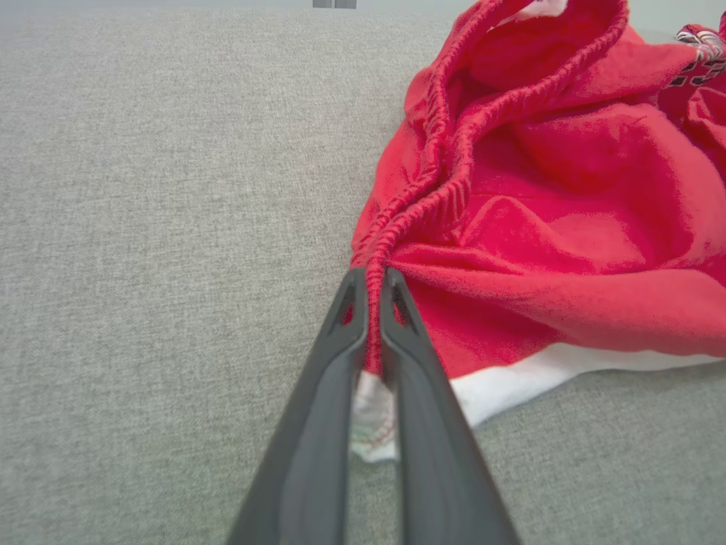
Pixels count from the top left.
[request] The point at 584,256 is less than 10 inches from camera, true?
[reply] Yes.
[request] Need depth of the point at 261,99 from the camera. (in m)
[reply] 0.211 metres from the camera.
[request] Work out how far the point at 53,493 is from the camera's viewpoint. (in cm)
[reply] I'd estimate 10.2 centimetres.
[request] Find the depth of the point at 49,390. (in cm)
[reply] Roughly 11.5 centimetres.
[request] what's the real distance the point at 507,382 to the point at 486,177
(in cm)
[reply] 9.4 centimetres
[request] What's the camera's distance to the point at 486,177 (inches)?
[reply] Somewhere near 6.8 inches.
